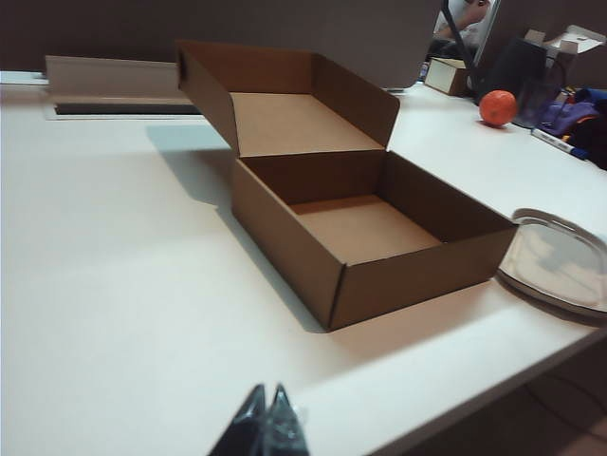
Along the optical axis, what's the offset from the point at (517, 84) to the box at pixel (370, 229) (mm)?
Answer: -600 mm
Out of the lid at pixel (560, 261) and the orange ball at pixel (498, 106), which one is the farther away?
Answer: the orange ball
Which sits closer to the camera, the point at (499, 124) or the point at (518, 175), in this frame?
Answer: the point at (518, 175)
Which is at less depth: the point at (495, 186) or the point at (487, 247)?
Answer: the point at (487, 247)
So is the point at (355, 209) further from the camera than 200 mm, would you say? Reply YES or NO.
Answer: YES
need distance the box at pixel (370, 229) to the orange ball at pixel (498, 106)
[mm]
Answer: 642 mm
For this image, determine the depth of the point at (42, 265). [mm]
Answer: 335 mm
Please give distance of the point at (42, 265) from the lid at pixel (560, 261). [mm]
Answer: 506 mm
